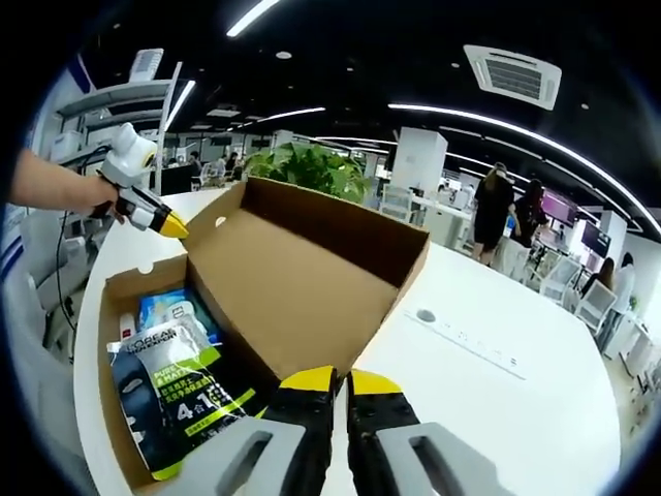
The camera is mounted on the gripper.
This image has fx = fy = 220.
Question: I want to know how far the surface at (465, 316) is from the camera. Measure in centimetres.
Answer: 42 cm from the camera.

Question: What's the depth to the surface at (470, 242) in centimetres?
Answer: Somewhere near 252 cm.

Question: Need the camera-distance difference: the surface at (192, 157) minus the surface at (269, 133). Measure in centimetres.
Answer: Roughly -150 cm.

